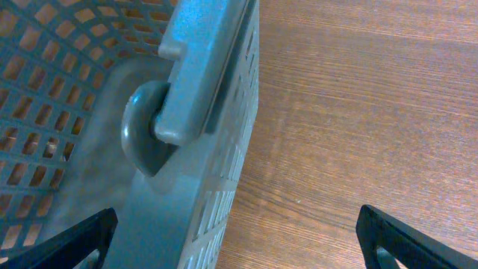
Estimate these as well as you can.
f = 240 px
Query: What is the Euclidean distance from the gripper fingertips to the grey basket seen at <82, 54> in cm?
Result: Roughly 32.9cm.
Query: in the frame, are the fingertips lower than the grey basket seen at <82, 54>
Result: Yes.
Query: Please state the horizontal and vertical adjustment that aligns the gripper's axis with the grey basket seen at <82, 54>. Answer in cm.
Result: Left 20.5cm; up 2.8cm.
